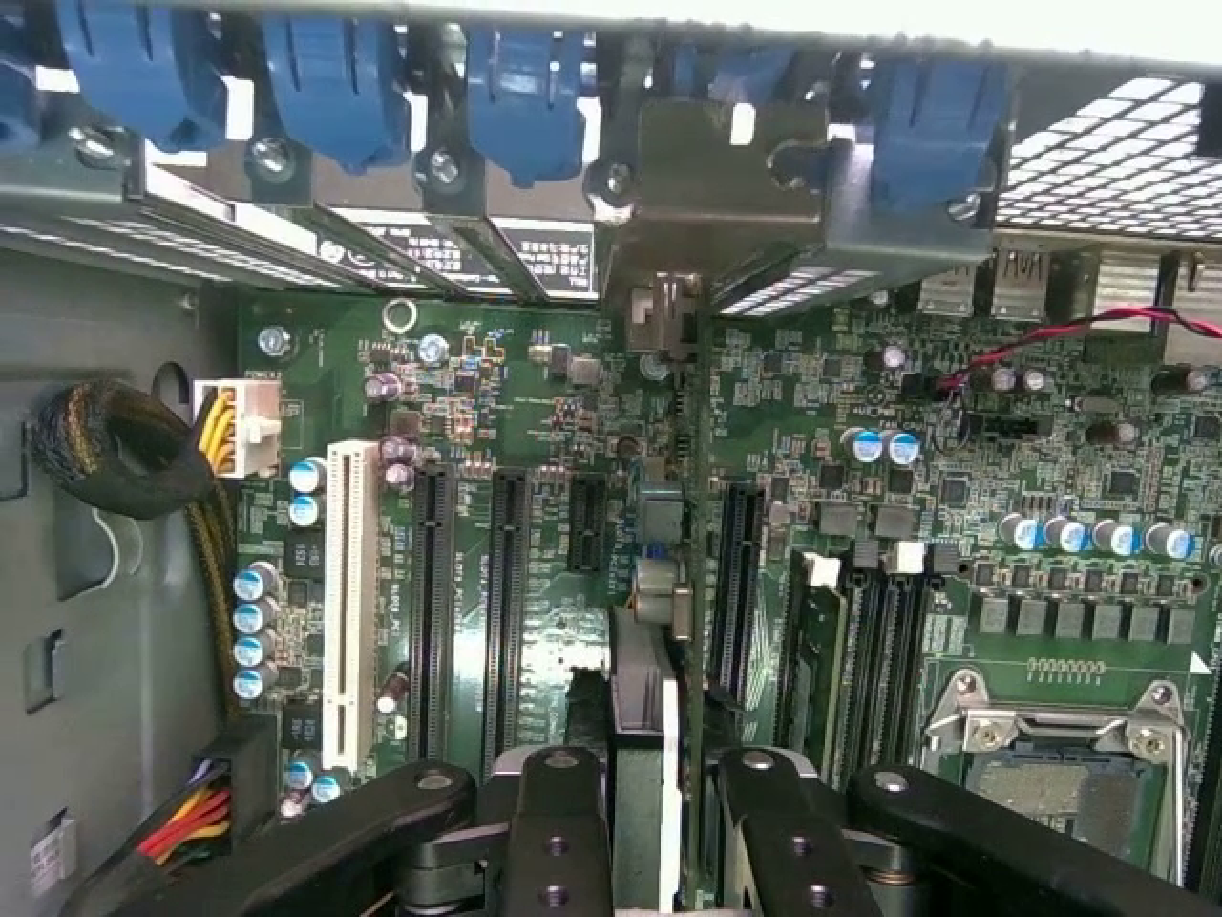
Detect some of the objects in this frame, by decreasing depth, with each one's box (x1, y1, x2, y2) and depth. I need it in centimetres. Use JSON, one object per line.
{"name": "black expansion slot", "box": [483, 468, 531, 778], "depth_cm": 20.0}
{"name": "black expansion slot", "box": [710, 481, 766, 705], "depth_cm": 20.0}
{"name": "cylindrical capacitor", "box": [233, 663, 279, 701], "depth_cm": 19.9}
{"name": "cylindrical capacitor", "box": [999, 512, 1039, 550], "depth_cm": 19.9}
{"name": "cylindrical capacitor", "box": [233, 630, 275, 669], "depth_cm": 19.9}
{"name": "cylindrical capacitor", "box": [1092, 520, 1140, 556], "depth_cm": 19.8}
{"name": "black expansion slot", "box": [407, 464, 456, 760], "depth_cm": 19.8}
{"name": "cylindrical capacitor", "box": [231, 598, 279, 634], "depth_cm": 19.8}
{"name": "cylindrical capacitor", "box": [233, 560, 279, 602], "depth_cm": 19.8}
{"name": "cylindrical capacitor", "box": [1043, 516, 1088, 554], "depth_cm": 19.7}
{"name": "cylindrical capacitor", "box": [1144, 523, 1195, 560], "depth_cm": 19.7}
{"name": "cylindrical capacitor", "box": [1151, 367, 1211, 395], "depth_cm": 19.4}
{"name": "cylindrical capacitor", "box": [288, 457, 327, 495], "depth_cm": 19.4}
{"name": "cylindrical capacitor", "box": [840, 428, 884, 464], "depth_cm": 19.3}
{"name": "white PCI slot", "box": [323, 439, 378, 772], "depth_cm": 18.8}
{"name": "blue plastic clip", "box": [57, 0, 227, 153], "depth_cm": 7.4}
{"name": "blue plastic clip", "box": [869, 59, 1010, 212], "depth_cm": 7.4}
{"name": "blue plastic clip", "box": [466, 27, 586, 187], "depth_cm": 7.3}
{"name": "blue plastic clip", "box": [262, 15, 411, 174], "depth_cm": 7.3}

